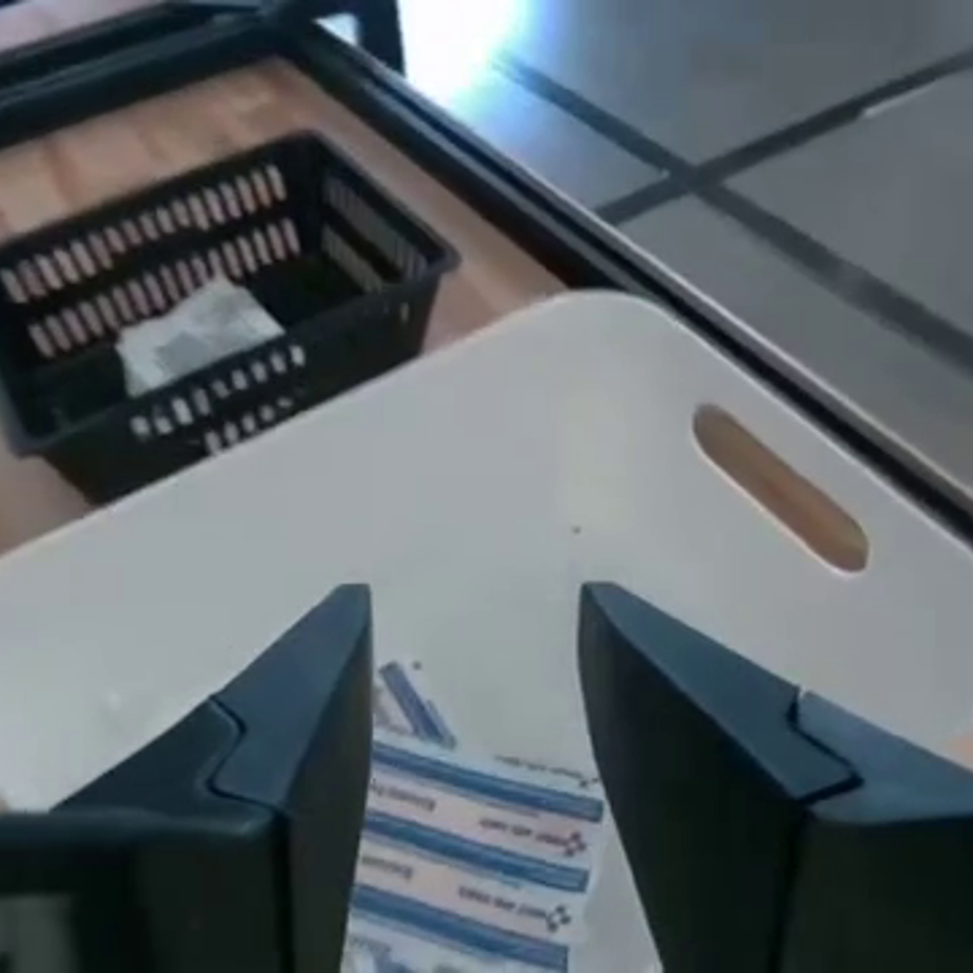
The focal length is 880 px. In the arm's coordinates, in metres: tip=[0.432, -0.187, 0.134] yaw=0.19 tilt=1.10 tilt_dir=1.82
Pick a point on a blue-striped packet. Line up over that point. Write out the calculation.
Blue-striped packet: at (406, 714)
Going straight down, the gripper lands at: (517, 931)
Offset right in the image ≈ -0.026 m
Offset up in the image ≈ 0.057 m
Image right, in the arm's axes = (cos(yaw), sin(yaw)) = (cos(0.19), sin(0.19)) = (0.982, 0.189)
Image up, in the arm's axes = (-sin(yaw), cos(yaw)) = (-0.189, 0.982)
Move = offset right × image right + offset up × image up = -0.026 × (0.982, 0.189) + 0.057 × (-0.189, 0.982) = (-0.036, 0.051) m
Goal = tip + move = (0.432, -0.187) + (-0.036, 0.051) = (0.396, -0.136) m
Length of the move = √((-0.036)² + 0.051²) = 0.062 m
Lined up to begin with (within 0.02 m)? 0.062 ≥ 0.02, so no
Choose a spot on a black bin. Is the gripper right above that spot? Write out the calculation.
Black bin: at (274, 217)
Going straight down, the gripper lands at: (517, 931)
Offset right in the image ≈ -0.078 m
Offset up in the image ≈ 0.267 m
Image right, in the arm's axes = (cos(yaw), sin(yaw)) = (cos(0.19), sin(0.19)) = (0.982, 0.189)
Image up, in the arm's axes = (-sin(yaw), cos(yaw)) = (-0.189, 0.982)
Move = offset right × image right + offset up × image up = -0.078 × (0.982, 0.189) + 0.267 × (-0.189, 0.982) = (-0.127, 0.247) m
Goal = tip + move = (0.432, -0.187) + (-0.127, 0.247) = (0.305, 0.060) m
Length of the move = √((-0.127)² + 0.247²) = 0.278 m
Lined up (within 0.02 m)? 0.278 ≥ 0.02, so no
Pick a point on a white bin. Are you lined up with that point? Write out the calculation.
White bin: at (504, 477)
Going straight down, the gripper lands at: (517, 931)
Offset right in the image ≈ 0.007 m
Offset up in the image ≈ 0.119 m
Image right, in the arm's axes = (cos(yaw), sin(yaw)) = (cos(0.19), sin(0.19)) = (0.982, 0.189)
Image up, in the arm's axes = (-sin(yaw), cos(yaw)) = (-0.189, 0.982)
Move = offset right × image right + offset up × image up = 0.007 × (0.982, 0.189) + 0.119 × (-0.189, 0.982) = (-0.016, 0.118) m
Goal = tip + move = (0.432, -0.187) + (-0.016, 0.118) = (0.416, -0.069) m
Length of the move = √((-0.016)² + 0.118²) = 0.119 m
Lined up (within 0.02 m)? 0.119 ≥ 0.02, so no
